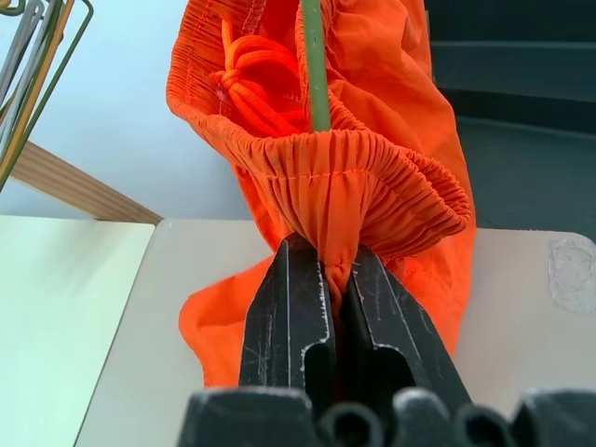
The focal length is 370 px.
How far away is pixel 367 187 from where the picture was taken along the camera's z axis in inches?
2.78

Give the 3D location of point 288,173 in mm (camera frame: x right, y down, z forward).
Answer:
(-1, -9, 68)

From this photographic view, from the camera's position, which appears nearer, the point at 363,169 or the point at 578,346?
the point at 363,169

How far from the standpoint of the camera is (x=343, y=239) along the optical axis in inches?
2.72

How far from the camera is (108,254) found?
1.547 feet

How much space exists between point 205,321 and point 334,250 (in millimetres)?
253

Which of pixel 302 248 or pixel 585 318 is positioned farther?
pixel 585 318

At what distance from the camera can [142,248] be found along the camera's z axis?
17.59 inches

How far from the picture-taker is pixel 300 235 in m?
0.08

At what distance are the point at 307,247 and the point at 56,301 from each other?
1.706ft

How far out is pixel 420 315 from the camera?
0.06 meters

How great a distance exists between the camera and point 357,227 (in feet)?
0.23

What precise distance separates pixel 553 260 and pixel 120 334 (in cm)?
40.3

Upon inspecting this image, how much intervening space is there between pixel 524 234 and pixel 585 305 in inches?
2.24

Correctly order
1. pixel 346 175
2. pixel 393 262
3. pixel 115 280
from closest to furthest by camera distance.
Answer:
pixel 346 175 → pixel 393 262 → pixel 115 280

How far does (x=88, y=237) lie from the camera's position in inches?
19.98

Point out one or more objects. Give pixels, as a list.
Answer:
- thin green wire hanger (316, 65)

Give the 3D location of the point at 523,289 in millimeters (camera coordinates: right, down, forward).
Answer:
(155, 45, 244)
